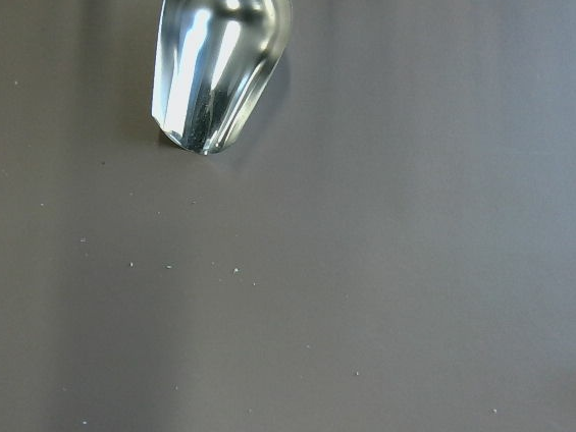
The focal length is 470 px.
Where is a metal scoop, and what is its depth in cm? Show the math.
Pixel: (223, 23)
Endpoints: (156, 56), (274, 68)
Apparent size = sqrt((274 - 156)^2 + (68 - 56)^2) = 119 px
True size: about 9.0 cm
Depth = focal length * true size / apparent size = 470 * 9.0 / 119 = 35.5 cm
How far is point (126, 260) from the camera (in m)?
0.368
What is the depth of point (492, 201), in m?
0.378
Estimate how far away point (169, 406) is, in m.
0.357
